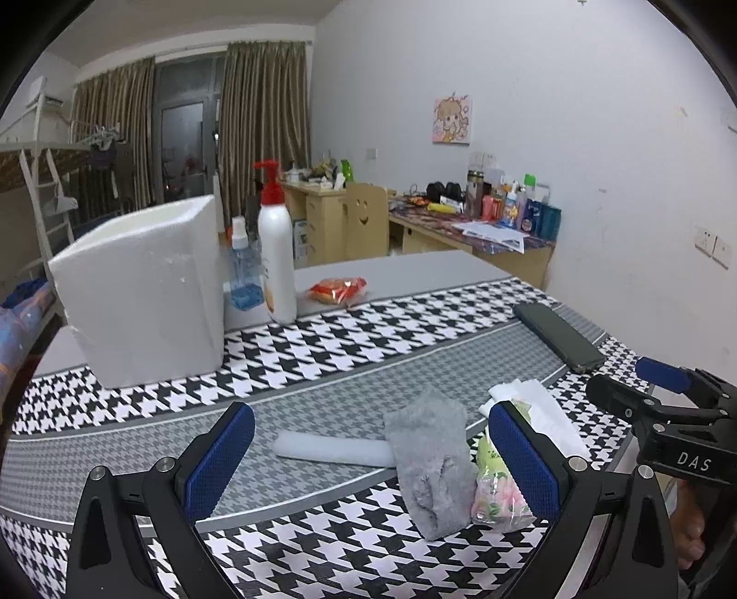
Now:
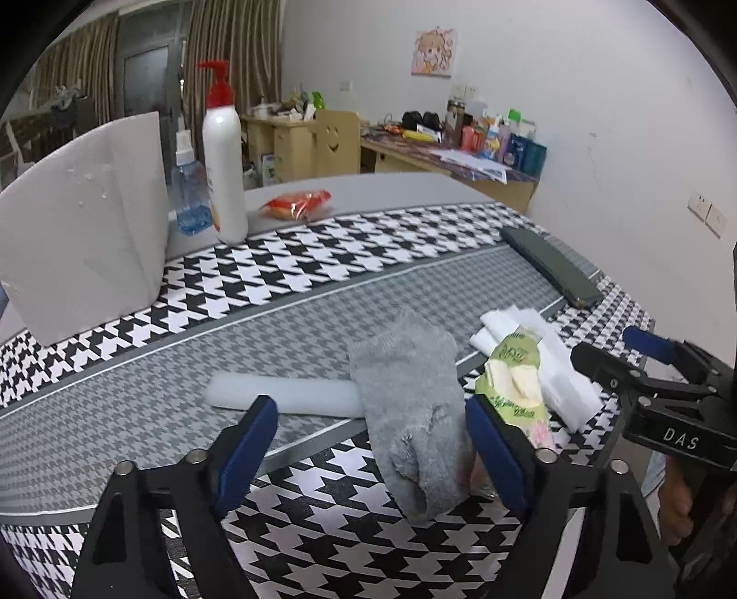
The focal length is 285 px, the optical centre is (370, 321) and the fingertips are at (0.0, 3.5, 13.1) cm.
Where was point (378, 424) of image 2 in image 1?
[405, 470]
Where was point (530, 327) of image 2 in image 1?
[531, 395]
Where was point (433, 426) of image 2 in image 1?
[444, 471]
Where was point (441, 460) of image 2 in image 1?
[449, 494]
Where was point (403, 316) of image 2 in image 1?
[426, 392]
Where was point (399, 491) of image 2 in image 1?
[419, 518]
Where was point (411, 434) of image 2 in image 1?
[428, 475]
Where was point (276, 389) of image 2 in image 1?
[328, 445]
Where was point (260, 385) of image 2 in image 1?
[315, 442]
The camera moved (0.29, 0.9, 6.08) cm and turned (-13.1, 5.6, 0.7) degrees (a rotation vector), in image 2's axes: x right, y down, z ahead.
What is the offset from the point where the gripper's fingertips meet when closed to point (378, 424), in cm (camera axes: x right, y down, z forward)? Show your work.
Same point in image 1: (405, 470)
Lens distortion: too large to triangulate
Depth by eye ≈ 13.9 cm
Right of the camera ≈ 0.4 cm
Down from the camera ≈ 5.3 cm
Offset = (right, down, depth) − fingertips = (0.4, 5.3, 13.9) − (0.0, 3.5, 13.1) = (0.4, 1.8, 0.8) cm
Between the fingers? no
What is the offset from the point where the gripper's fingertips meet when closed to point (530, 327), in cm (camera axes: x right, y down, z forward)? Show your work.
Same point in image 1: (531, 395)
Lens distortion: too large to triangulate
Depth by eye ≈ 21.1 cm
Right of the camera ≈ 13.4 cm
Down from the camera ≈ 0.5 cm
Offset = (right, down, depth) − fingertips = (13.4, 0.5, 21.1) − (0.0, 3.5, 13.1) = (13.4, -3.0, 8.0) cm
Between the fingers? no
